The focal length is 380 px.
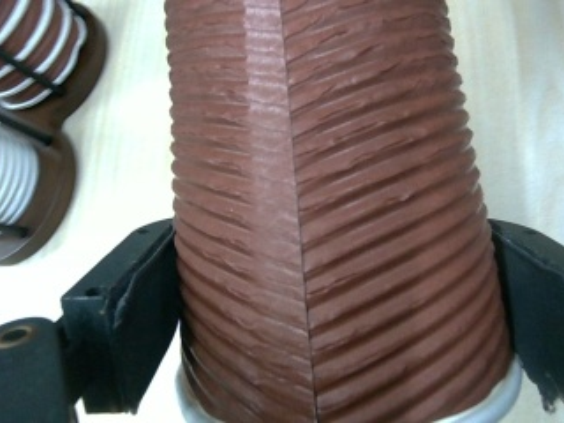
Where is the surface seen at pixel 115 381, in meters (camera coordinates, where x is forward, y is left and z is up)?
(0.068, 0.029, -0.030)

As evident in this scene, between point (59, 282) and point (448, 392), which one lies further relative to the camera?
point (59, 282)

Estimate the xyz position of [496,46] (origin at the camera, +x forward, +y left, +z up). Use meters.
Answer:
(0.185, -0.107, 0.082)

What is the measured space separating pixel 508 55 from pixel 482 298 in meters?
0.165

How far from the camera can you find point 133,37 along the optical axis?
0.283 meters

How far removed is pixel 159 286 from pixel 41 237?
8.52 inches

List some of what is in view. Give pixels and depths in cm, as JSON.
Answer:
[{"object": "cup", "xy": [323, 219], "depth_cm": 5.9}]

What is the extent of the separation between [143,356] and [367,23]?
0.236 ft

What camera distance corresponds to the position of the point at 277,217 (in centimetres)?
6.0

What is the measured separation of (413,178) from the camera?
0.202 feet

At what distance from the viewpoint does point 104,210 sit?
24.7cm

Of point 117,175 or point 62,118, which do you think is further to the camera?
point 62,118

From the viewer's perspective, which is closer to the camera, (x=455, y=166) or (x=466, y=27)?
(x=455, y=166)

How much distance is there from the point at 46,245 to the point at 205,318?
0.765 ft

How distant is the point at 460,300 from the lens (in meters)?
0.064

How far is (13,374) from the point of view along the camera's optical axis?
54mm

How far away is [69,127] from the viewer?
28.1 centimetres

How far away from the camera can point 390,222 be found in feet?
0.196
